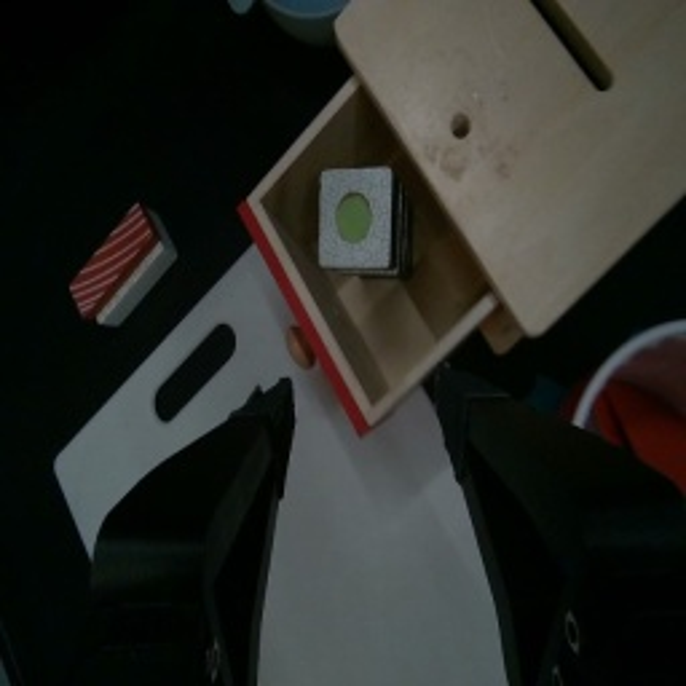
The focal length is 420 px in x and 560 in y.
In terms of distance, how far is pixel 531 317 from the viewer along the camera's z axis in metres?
0.173

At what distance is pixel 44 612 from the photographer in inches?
13.15

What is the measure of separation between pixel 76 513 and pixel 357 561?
23.0cm

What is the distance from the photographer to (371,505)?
28.9 centimetres

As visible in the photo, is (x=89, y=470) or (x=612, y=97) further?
(x=89, y=470)

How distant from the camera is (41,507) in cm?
34.1

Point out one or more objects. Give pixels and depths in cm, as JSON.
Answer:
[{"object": "red-and-white striped toy", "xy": [119, 261], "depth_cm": 31.3}]

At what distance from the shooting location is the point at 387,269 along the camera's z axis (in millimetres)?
204

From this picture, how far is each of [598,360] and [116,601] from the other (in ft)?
0.933

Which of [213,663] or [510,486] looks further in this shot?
[510,486]

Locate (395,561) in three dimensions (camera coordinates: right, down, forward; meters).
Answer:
(0.034, 0.110, 0.283)

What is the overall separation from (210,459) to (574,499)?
0.072 metres

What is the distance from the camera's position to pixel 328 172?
0.208 metres

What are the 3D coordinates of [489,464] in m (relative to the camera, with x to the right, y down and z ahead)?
(0.037, 0.023, 0.108)

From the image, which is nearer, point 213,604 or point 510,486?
point 213,604

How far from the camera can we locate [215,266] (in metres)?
0.324

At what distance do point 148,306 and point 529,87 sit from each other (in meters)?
0.289

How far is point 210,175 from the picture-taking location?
0.330 metres
